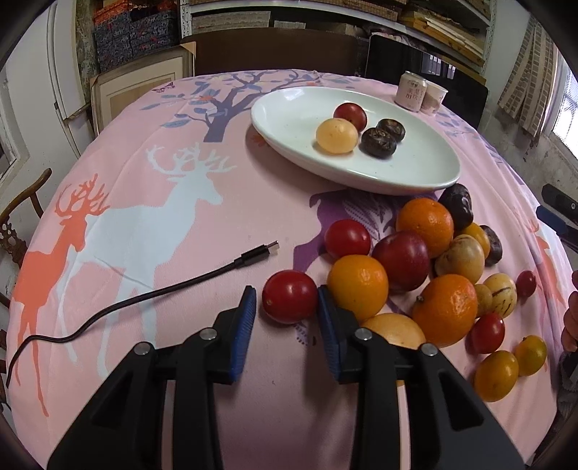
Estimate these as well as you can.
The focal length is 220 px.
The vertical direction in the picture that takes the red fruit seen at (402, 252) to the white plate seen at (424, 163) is up.
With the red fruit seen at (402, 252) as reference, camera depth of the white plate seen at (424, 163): farther.
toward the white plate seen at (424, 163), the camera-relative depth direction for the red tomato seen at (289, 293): farther
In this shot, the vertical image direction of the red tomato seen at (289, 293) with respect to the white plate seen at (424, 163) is down.
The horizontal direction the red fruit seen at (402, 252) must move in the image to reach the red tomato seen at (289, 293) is left.
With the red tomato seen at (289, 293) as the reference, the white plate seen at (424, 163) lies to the right in the picture.
